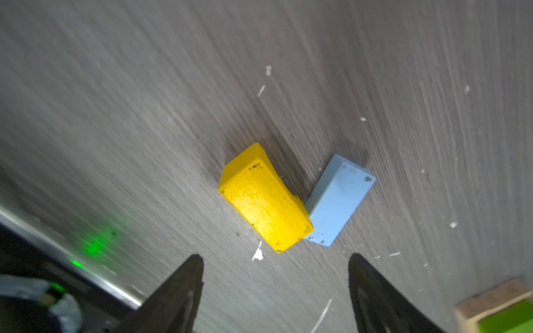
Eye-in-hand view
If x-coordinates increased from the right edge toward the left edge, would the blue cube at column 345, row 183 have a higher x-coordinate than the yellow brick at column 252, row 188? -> No
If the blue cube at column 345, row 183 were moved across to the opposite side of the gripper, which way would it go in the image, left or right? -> Left
